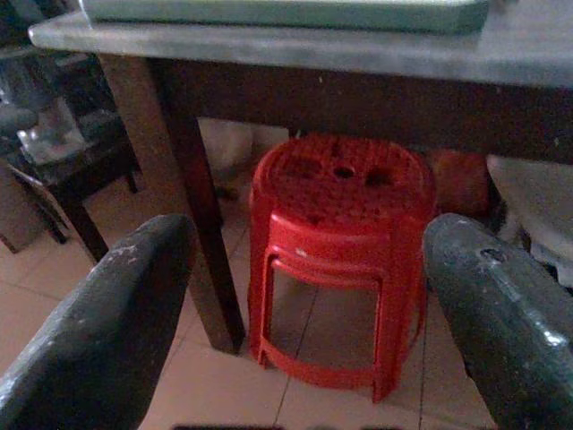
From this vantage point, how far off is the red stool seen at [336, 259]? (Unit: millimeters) 497 millimeters.
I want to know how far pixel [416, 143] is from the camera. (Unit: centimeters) 34 centimeters.
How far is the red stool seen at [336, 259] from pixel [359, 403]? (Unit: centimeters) 42 centimeters.
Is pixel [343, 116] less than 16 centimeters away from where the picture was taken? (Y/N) N.
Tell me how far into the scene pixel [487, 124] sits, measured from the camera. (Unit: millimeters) 302 millimeters.
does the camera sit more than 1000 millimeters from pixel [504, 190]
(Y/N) N.
